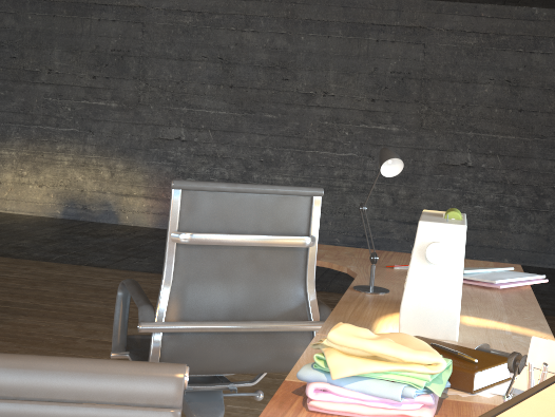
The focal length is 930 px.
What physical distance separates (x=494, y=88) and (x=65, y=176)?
461 centimetres

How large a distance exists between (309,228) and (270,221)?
0.40 ft

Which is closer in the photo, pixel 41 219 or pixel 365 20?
pixel 365 20

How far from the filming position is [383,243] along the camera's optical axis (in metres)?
9.59

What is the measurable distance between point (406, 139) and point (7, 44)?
14.5 feet

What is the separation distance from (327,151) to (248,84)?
3.56 feet

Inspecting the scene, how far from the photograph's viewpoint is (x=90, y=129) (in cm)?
1009

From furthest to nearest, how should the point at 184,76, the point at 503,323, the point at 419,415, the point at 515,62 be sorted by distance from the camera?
the point at 184,76, the point at 515,62, the point at 503,323, the point at 419,415

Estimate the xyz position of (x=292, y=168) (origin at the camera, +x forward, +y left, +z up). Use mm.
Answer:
(9709, -159, 417)

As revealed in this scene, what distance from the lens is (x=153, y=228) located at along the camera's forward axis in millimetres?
9978

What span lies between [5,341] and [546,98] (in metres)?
6.16

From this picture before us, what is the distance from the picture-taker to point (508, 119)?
924 cm

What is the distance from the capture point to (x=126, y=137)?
1003 centimetres

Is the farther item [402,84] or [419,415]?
[402,84]

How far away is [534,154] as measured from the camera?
9.23 meters

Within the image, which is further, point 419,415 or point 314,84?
point 314,84

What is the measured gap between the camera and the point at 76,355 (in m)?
4.64

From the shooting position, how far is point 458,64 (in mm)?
9288

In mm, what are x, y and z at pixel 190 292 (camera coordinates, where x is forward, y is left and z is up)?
(2632, 234, -225)

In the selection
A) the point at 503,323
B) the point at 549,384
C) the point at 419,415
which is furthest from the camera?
the point at 503,323

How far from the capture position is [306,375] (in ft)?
5.29

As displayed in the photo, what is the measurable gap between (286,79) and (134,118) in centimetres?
168

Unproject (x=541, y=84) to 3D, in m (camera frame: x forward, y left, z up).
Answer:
(9.15, -2.66, 1.22)
